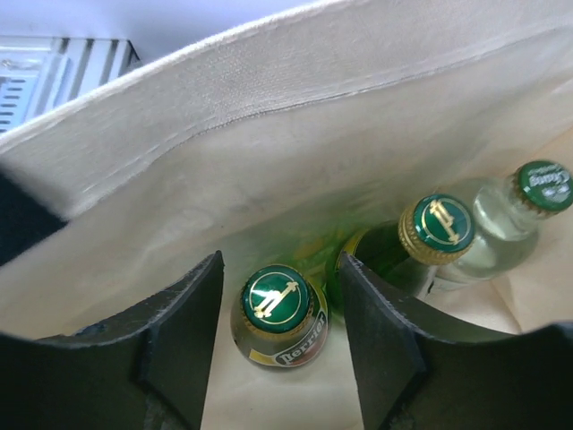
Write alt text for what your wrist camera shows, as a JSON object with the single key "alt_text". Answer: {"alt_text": "Dark gripper fingers reaching toward capped glass bottles inside a pale container."}
How far is the green-capped bottle at pixel (277,303) from pixel (455,138) in metres? Tell me briefly. Answer: They're about 0.112 m apart.
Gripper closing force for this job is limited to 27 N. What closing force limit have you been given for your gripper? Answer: 27 N
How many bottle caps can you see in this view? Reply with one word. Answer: Three
Which one is closer up, pixel (463,215) or pixel (455,138)? Tell me briefly. Answer: Closer: pixel (463,215)
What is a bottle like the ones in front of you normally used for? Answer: A bottle is normally used to hold liquid, such as a drink.
